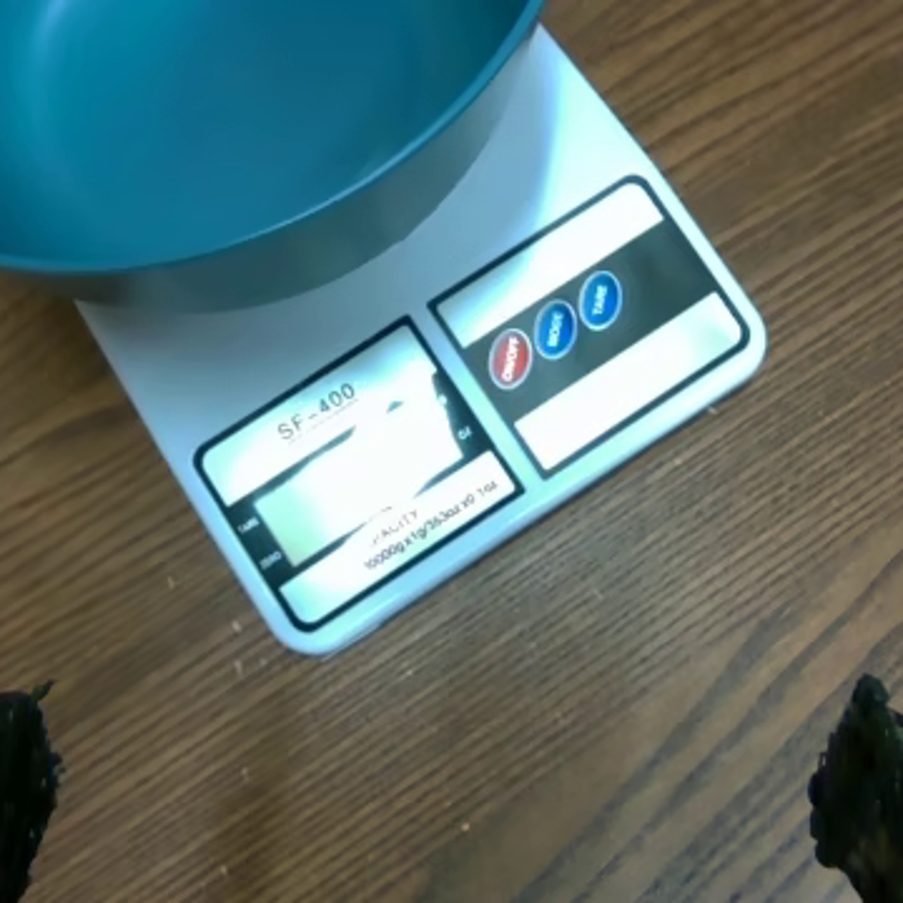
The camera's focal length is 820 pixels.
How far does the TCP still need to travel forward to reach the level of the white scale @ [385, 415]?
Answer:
4.9 in
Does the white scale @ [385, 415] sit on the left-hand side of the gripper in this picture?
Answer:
yes
